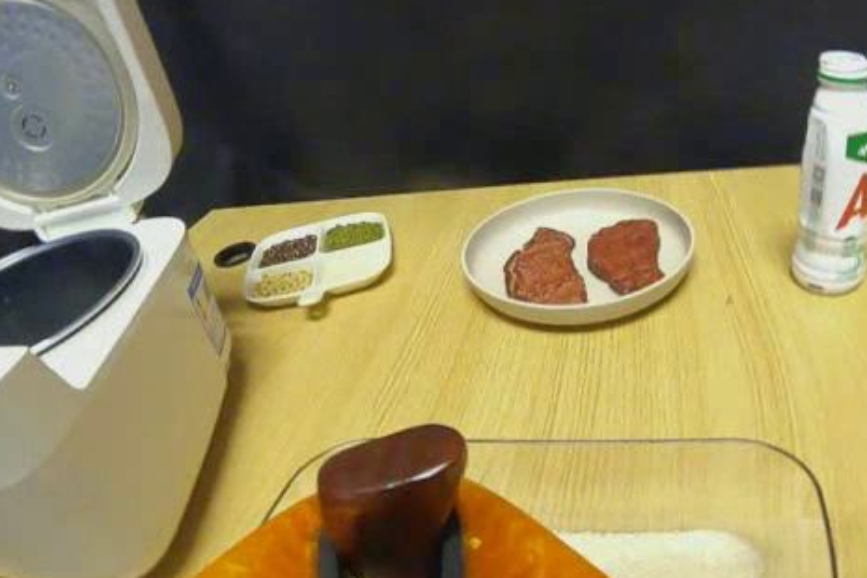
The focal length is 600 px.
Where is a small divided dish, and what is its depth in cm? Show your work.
Location: (317, 258)
Edges: (244, 281), (392, 244)
Span in pixels = sqrt((392 - 244)^2 + (281 - 244)^2) = 153 px
Real span: about 17.0 cm
Distance from the camera = focal length * real span / span in pixels = 600 * 17.0 / 153 = 66.7 cm
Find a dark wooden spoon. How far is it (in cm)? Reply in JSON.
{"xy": [385, 487], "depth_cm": 10.2}
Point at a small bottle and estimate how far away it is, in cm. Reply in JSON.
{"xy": [839, 137], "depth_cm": 31.6}
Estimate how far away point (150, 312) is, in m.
0.33
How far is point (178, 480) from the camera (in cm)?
31.7
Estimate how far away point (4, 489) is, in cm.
21.2
